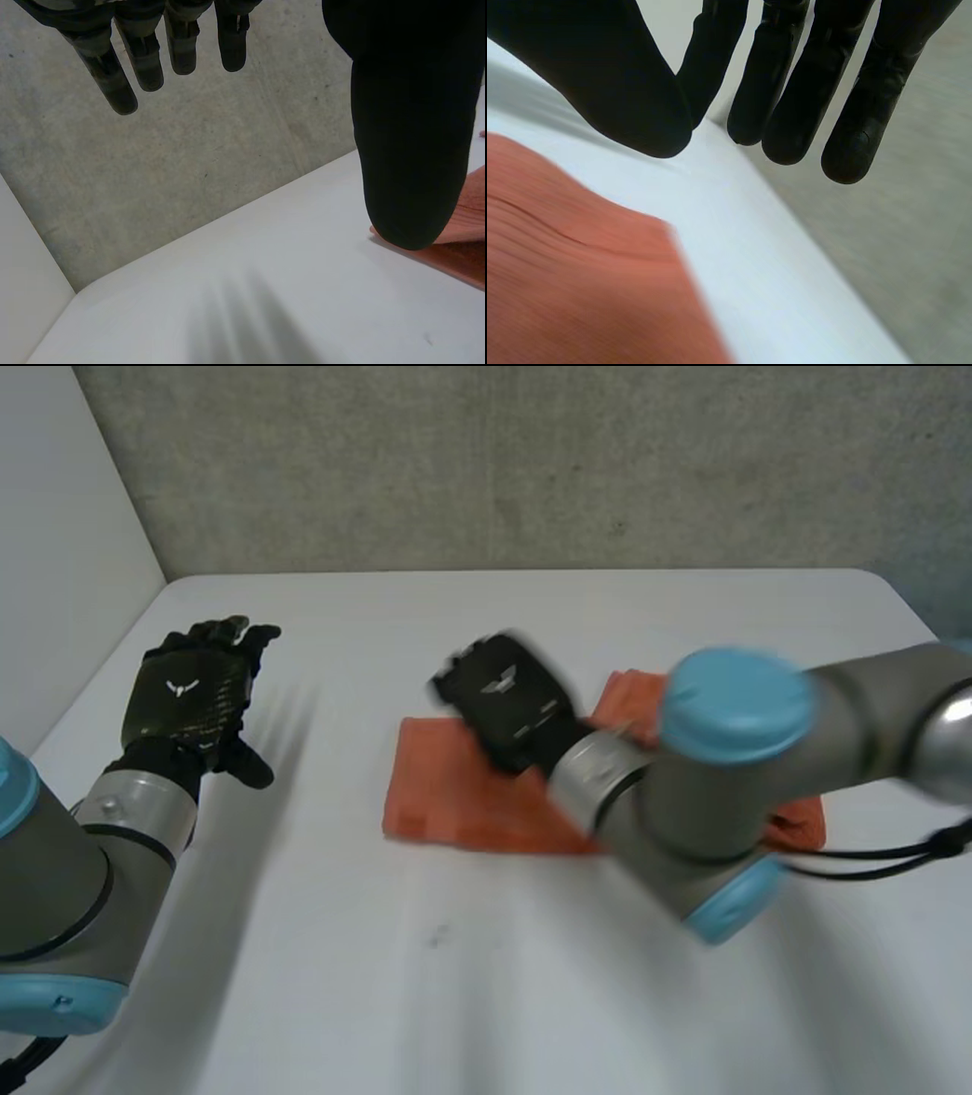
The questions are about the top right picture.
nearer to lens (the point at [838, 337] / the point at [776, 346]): the point at [776, 346]
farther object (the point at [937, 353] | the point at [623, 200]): the point at [937, 353]
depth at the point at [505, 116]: 334 millimetres
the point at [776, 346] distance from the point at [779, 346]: 5 millimetres
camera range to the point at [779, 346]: 339 millimetres
